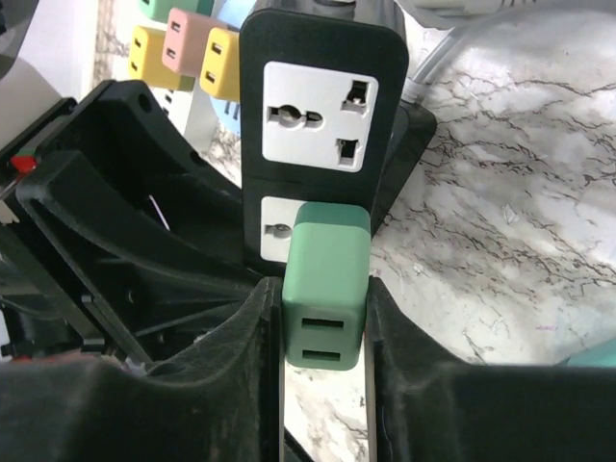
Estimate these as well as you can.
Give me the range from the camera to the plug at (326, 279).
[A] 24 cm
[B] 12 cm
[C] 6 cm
[B]
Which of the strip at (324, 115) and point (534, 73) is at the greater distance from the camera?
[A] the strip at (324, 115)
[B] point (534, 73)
[B]
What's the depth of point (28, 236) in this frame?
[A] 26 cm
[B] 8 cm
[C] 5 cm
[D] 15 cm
[D]
